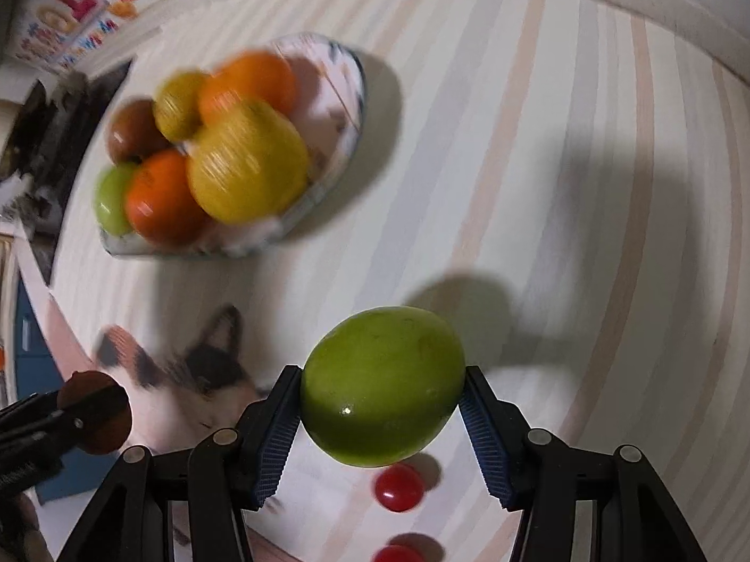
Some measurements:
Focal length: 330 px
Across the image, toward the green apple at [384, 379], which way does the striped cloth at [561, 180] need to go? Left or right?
Left
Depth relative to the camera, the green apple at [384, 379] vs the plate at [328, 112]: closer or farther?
Closer
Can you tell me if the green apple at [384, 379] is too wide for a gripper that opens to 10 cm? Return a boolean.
False
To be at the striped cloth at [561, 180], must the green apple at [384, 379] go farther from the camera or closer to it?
Farther
